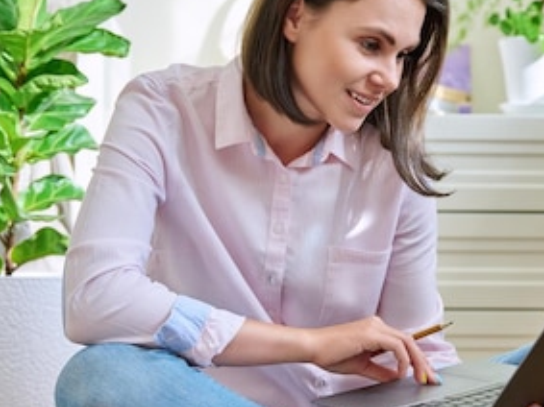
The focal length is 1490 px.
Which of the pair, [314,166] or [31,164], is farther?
[31,164]

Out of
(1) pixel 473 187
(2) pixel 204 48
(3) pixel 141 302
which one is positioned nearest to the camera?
(3) pixel 141 302

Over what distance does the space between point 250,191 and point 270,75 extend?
13 centimetres

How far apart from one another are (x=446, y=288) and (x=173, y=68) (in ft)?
3.98

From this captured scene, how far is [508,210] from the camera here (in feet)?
9.31

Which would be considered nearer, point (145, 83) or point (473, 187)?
point (145, 83)

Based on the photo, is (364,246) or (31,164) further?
(31,164)

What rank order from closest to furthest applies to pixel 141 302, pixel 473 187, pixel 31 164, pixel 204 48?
1. pixel 141 302
2. pixel 31 164
3. pixel 473 187
4. pixel 204 48

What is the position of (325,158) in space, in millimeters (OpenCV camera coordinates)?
(61, -51, 1693)

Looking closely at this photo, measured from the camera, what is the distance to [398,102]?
1691 millimetres

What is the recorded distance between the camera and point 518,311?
2826mm

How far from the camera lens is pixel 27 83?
2.27 m

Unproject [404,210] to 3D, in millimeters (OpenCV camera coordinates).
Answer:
(154, 8, 1727)

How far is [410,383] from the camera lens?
155cm

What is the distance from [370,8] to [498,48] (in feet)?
5.95

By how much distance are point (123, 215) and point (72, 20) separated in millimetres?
752

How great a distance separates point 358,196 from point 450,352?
0.21 metres

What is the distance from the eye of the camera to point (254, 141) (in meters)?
1.67

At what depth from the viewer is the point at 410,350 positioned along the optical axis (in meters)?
1.52

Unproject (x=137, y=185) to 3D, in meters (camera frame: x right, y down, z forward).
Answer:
(-0.14, -0.02, 1.59)

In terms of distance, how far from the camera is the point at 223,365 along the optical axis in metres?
1.59

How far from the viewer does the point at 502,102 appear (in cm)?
336

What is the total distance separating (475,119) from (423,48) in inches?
47.3
